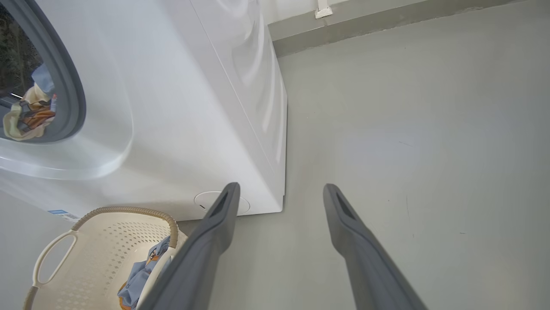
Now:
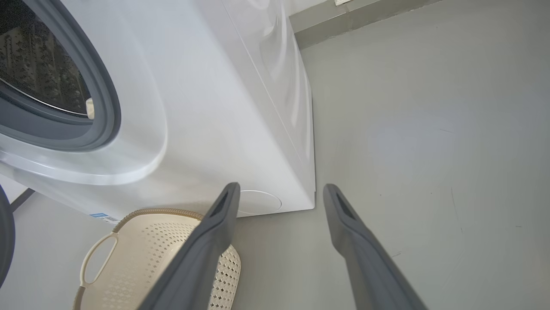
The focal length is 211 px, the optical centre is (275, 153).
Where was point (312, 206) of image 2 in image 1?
[279, 210]
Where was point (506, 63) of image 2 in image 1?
[462, 85]
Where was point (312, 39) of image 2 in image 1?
[290, 48]
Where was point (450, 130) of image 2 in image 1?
[408, 142]
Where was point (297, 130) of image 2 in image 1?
[268, 135]
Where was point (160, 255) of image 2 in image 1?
[123, 255]
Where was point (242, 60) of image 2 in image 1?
[213, 64]
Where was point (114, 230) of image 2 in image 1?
[73, 228]
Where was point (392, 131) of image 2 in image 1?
[358, 140]
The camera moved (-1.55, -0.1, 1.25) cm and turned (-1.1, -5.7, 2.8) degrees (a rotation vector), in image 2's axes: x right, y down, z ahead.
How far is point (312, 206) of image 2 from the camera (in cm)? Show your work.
Same point in image 1: (279, 210)
Lens distortion: small
With the camera's turn undone = (279, 210) rotated by (1.1, 5.7, -2.8) degrees = (303, 205)
Disparity in x = 303 - 312 = -9 px, too small to triangulate
Estimated depth ≈ 41.0 cm
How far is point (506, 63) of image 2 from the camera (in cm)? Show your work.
Same point in image 1: (462, 85)
Lens distortion: too large to triangulate
Estimated depth ≈ 45.1 cm
